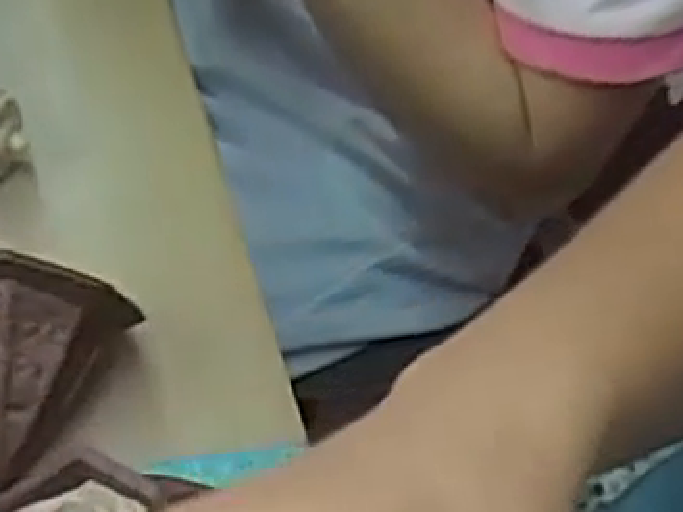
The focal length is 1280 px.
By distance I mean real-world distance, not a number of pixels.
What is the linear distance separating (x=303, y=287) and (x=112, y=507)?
0.380 metres

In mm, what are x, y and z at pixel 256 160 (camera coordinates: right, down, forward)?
(-43, -48, 647)

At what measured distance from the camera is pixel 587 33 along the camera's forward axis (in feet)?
1.578

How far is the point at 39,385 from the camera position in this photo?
1.101 feet

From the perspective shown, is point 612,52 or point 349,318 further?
point 349,318

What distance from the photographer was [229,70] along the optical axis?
27.86 inches

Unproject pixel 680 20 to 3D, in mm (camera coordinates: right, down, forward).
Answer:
(123, -86, 475)

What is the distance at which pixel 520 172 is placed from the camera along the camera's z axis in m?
0.534

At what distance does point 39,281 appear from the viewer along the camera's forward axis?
0.335 metres

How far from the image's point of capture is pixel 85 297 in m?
0.339

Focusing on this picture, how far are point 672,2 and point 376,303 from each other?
26.9 centimetres

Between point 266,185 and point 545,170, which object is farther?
point 266,185

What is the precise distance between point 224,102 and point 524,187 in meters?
0.210

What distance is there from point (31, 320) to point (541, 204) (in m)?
0.295

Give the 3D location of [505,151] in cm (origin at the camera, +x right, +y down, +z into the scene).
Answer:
(6.6, -4.2, 52.3)

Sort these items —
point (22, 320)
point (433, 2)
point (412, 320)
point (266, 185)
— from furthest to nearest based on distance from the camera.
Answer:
point (412, 320) → point (266, 185) → point (433, 2) → point (22, 320)

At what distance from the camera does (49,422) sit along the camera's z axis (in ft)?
1.128

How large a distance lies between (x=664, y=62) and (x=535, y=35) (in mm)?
49

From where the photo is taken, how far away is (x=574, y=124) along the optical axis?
20.31 inches

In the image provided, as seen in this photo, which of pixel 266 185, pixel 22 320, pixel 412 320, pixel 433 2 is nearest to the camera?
pixel 22 320

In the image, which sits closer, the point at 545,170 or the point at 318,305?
the point at 545,170

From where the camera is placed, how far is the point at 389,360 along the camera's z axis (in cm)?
71.2
